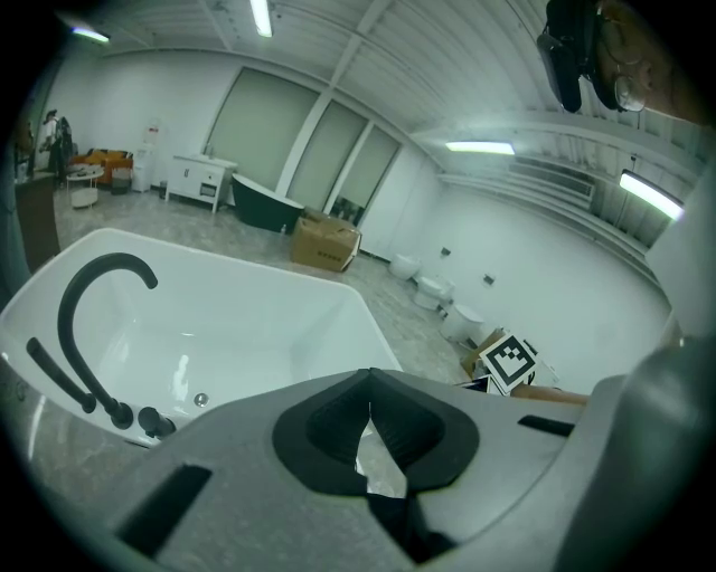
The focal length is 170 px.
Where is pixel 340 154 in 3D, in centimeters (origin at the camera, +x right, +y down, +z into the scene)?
(-47.5, -263.0, 283.2)

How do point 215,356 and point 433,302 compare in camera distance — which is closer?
point 215,356

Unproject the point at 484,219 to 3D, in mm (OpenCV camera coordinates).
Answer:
(2328, -1317, 2753)

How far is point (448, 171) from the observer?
3274 mm

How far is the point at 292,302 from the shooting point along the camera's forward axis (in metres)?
0.85

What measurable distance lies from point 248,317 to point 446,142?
11.377ft

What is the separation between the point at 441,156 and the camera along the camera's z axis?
2932mm

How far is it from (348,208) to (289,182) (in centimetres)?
133.5

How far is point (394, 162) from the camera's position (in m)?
3.12

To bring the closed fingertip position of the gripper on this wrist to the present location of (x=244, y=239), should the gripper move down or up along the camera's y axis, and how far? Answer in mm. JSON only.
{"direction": "up", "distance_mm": 685}

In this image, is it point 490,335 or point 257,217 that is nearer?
point 490,335

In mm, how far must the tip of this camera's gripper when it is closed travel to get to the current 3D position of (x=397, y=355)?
1596

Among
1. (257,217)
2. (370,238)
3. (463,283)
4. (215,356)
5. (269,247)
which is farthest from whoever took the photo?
(370,238)

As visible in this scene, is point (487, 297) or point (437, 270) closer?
point (487, 297)

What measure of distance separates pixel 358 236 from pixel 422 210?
2484mm

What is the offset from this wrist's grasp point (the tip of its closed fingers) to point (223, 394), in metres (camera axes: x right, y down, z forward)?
(-0.638, 0.429, 0.437)

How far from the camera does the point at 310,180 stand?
2.94m

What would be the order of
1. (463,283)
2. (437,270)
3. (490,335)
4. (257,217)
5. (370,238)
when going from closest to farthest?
(490,335), (257,217), (463,283), (437,270), (370,238)

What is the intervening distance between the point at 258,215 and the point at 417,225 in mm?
3468

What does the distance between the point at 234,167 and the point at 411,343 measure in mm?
3819

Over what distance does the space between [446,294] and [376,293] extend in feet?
4.63

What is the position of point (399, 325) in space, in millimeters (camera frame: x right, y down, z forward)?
(438, 480, 2053)

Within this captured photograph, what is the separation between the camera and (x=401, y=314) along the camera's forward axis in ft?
7.59

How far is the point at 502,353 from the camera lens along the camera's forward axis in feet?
0.59

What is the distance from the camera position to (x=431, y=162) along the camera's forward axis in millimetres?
3287

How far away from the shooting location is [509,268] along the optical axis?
2282mm

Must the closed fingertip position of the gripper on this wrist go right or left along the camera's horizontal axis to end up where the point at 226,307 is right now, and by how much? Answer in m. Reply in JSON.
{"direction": "left", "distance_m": 0.685}
